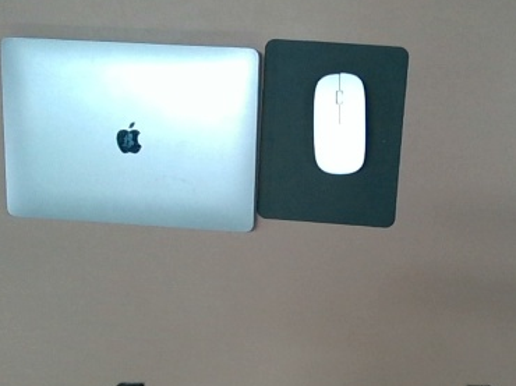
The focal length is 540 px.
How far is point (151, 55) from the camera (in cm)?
61.6
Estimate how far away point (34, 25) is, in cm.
62.2
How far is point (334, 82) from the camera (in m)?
0.612
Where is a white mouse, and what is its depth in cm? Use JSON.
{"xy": [339, 105], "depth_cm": 60.9}
